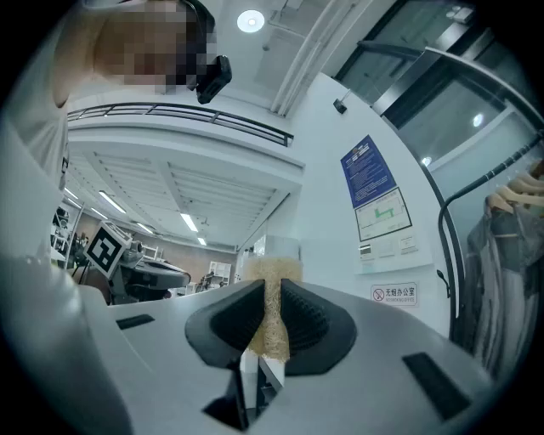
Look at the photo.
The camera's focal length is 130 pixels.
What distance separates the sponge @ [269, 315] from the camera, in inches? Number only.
4.0
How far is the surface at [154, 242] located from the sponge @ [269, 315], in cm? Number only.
711.7
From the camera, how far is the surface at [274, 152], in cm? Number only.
144.3
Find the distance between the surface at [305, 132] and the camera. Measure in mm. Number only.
1714
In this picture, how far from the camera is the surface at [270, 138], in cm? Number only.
197.3
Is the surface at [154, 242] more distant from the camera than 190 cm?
yes
